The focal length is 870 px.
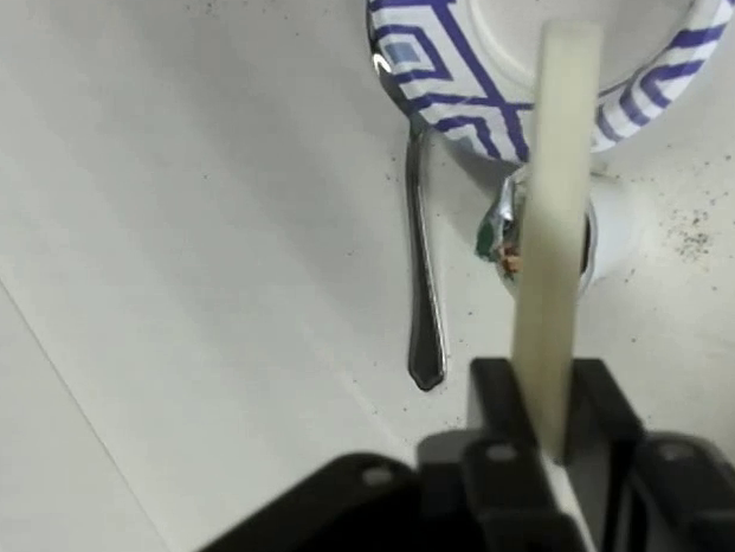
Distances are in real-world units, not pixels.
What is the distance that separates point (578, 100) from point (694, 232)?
0.19 m

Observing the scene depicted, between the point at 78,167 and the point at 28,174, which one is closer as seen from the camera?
the point at 78,167

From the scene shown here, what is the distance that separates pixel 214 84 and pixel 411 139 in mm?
147

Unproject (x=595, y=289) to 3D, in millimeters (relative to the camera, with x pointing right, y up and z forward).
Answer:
(93, -6, 354)

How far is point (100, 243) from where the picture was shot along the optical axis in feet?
1.96

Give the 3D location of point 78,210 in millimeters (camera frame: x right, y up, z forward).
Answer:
(-200, 45, 609)

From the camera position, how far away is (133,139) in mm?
551

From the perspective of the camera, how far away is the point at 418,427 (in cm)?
43.4

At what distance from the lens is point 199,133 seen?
1.658 ft

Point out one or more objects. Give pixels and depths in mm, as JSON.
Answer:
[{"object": "patterned bowl", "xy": [431, 62], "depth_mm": 354}, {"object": "utensil", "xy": [426, 309], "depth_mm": 415}, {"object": "small cup", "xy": [617, 223], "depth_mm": 318}, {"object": "pale stick", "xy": [559, 168], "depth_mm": 156}]

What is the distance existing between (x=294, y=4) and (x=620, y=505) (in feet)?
1.17

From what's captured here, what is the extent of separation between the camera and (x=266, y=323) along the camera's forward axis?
49.6 cm

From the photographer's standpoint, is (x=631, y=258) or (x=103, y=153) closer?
(x=631, y=258)

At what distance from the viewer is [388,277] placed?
428 millimetres

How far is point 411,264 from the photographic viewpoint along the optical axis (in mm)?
414

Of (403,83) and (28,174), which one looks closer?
(403,83)

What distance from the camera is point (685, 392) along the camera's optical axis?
0.34 m

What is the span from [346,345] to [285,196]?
0.09 meters
